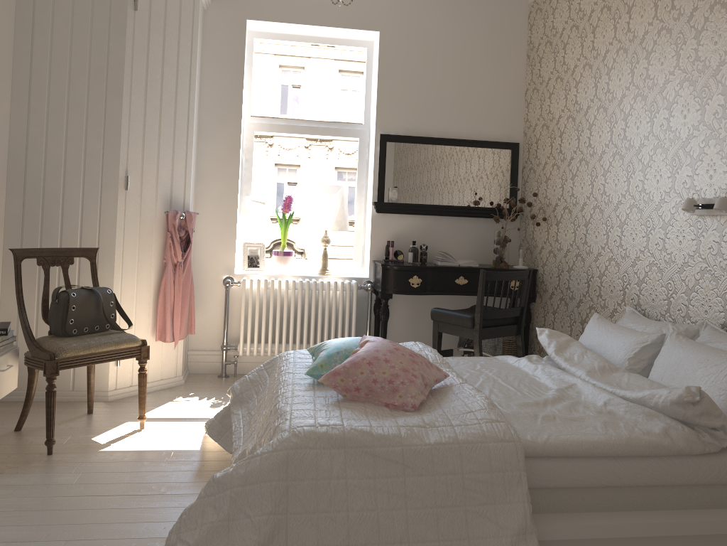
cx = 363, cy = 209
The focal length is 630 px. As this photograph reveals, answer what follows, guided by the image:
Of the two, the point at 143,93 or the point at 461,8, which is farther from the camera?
the point at 461,8

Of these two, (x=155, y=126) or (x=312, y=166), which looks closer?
(x=155, y=126)

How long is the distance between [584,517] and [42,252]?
9.16ft

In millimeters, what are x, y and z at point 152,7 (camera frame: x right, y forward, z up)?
(-1278, 3791, 1223)

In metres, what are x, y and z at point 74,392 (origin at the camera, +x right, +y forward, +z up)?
(-1.66, 3.59, -1.05)

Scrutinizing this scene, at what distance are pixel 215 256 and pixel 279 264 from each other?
45 cm

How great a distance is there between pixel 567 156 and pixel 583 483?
2485mm

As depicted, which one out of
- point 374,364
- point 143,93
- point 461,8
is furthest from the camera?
point 461,8

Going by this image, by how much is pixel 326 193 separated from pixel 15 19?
2.16 meters

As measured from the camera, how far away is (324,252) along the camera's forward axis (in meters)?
4.54

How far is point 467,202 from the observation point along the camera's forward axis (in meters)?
4.62

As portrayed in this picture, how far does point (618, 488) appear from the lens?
1.89 meters

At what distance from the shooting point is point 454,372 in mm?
2427

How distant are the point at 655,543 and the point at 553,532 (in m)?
0.35

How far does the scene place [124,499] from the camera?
7.90 ft

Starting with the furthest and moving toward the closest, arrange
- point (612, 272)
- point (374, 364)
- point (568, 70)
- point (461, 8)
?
point (461, 8), point (568, 70), point (612, 272), point (374, 364)

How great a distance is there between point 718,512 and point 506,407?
0.68 meters

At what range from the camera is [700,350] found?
228cm

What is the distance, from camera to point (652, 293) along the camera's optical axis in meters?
3.04

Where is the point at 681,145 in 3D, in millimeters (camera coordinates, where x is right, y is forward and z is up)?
(1461, 2874, 295)

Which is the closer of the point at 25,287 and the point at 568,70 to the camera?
the point at 25,287

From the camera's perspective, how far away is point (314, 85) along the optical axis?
4756mm

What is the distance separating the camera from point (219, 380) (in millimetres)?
4169
